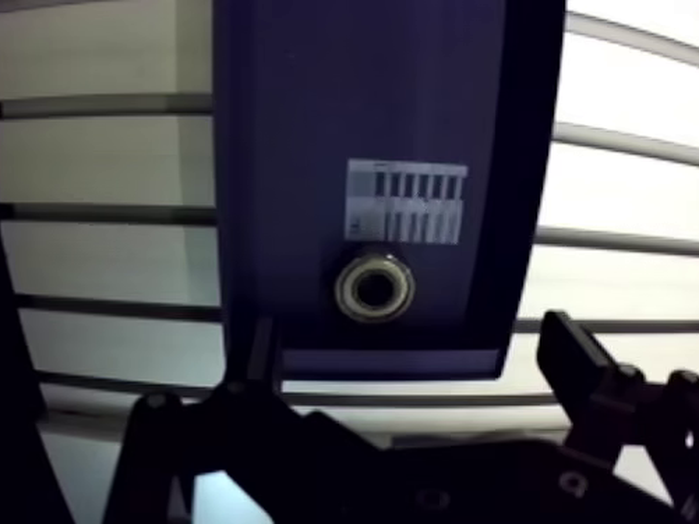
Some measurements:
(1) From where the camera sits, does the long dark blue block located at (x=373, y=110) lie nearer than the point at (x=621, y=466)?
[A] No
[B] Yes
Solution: [B] Yes
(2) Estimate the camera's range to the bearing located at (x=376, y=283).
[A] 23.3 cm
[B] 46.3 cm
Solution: [A] 23.3 cm
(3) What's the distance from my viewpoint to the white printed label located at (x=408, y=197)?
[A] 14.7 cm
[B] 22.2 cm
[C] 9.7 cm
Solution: [B] 22.2 cm
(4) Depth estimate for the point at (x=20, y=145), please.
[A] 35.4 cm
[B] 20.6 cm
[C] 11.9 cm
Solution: [B] 20.6 cm
